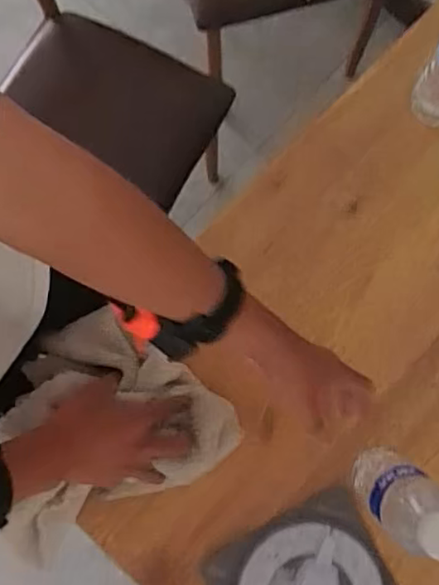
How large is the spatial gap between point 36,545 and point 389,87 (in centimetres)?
65.0

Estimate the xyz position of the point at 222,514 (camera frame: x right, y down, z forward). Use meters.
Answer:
(0.004, 0.238, 0.642)

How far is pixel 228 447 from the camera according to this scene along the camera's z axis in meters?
0.634

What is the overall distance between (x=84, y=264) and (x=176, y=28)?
1359mm

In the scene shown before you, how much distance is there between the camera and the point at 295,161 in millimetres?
701

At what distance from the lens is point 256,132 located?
1.466 meters

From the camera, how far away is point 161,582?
642 mm

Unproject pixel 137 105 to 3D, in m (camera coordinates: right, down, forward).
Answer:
(-0.142, -0.325, 1.078)

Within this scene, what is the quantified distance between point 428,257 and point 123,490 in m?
0.423

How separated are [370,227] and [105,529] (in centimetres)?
44.4

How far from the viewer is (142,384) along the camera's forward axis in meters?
0.618

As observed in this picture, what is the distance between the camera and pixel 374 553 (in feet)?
2.066

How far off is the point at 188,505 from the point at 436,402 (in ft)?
0.962

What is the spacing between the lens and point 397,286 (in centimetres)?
68.1

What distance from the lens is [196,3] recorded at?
111.0 cm

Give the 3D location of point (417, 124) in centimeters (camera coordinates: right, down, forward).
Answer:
(23.6, -19.8, 71.1)

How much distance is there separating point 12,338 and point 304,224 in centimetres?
33.7

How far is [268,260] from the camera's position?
69.8 cm
